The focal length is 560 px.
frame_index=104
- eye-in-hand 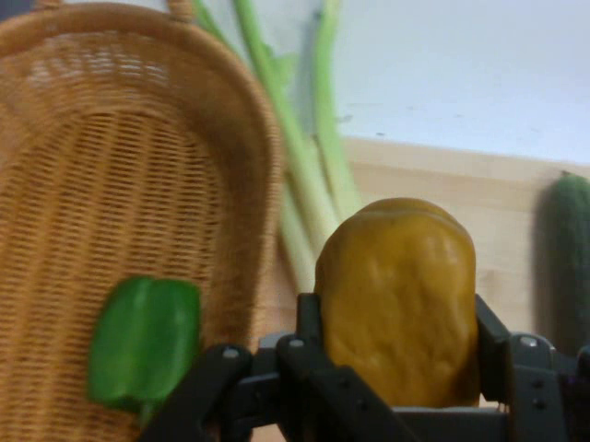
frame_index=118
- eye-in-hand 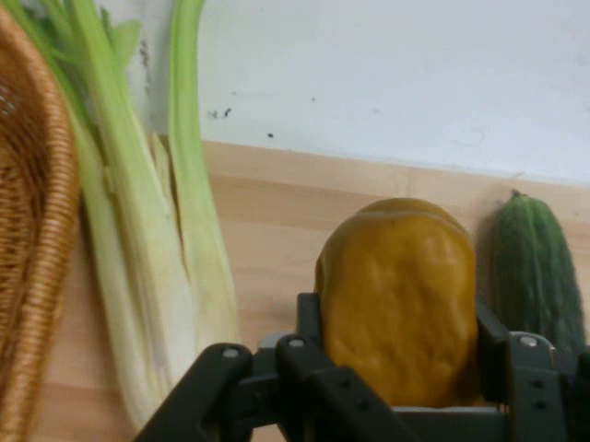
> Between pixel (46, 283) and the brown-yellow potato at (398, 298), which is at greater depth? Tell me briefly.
Probably pixel (46, 283).
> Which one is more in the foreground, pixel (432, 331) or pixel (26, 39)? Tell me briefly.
Should be pixel (432, 331).
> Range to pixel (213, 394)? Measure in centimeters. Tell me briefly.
11.3 cm.
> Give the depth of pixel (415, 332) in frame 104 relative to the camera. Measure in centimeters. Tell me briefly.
14.8 cm from the camera.
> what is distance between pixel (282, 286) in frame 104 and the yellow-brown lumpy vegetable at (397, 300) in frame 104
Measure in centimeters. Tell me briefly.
Best guess: 25.9 cm.
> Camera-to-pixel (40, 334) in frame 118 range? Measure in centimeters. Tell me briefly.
About 20.8 cm from the camera.
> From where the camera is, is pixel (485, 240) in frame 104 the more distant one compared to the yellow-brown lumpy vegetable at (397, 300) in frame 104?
Yes.
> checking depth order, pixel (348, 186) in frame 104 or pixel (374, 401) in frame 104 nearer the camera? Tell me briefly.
Should be pixel (374, 401) in frame 104.
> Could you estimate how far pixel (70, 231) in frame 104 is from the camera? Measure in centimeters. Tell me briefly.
About 41.1 cm from the camera.
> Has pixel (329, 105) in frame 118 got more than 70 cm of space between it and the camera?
No.
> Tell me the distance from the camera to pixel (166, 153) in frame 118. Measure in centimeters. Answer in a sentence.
It's 28.9 cm away.
